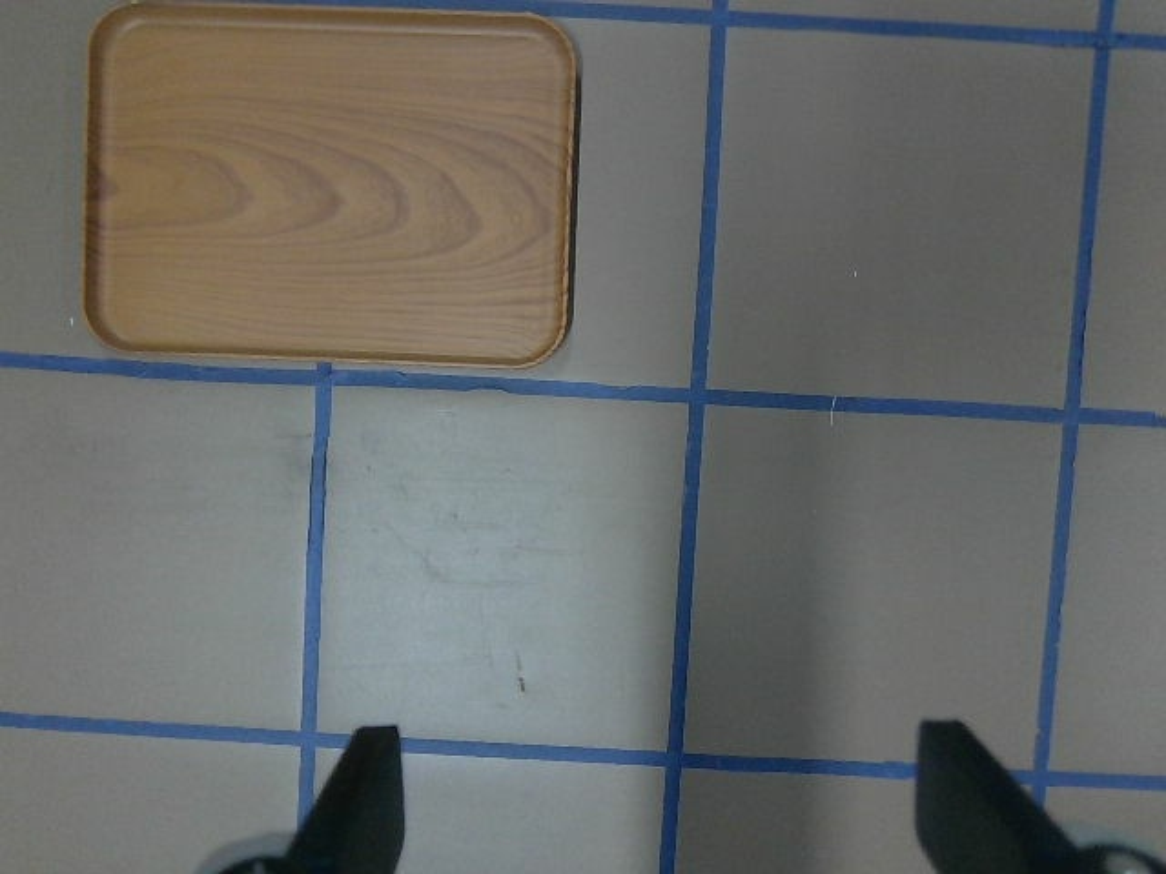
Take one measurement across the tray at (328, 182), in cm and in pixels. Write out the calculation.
True size ≈ 31.0 cm
Edge pixels: (86, 175), (572, 193)
Size in pixels = √((572 - 86)² + (193 - 175)²) = 486 px
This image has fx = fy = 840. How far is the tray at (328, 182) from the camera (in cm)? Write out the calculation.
Distance from the camera = focal length · true size / size in pixels = 840 · 31.0 / 486 = 53.6 cm
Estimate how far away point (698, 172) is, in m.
0.535
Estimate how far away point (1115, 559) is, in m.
0.544
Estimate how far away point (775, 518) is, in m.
0.544
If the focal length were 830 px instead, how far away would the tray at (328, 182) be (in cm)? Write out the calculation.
Distance from the camera = focal length · true size / size in pixels = 830 · 31.0 / 486 = 52.9 cm
